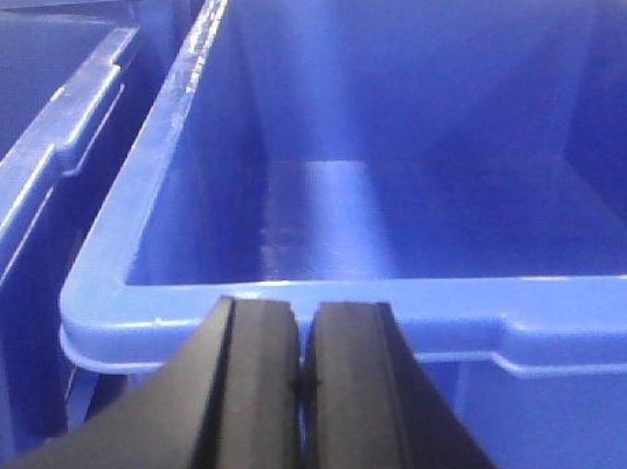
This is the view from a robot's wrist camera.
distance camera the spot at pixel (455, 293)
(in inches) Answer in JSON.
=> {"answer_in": 7.4}
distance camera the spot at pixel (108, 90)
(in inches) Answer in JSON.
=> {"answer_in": 14.0}
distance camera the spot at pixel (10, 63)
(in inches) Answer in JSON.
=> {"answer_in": 18.8}
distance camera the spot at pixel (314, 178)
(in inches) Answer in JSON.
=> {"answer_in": 24.3}
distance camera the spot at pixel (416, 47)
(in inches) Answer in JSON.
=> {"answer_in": 23.6}
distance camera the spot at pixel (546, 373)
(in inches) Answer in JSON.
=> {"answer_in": 7.1}
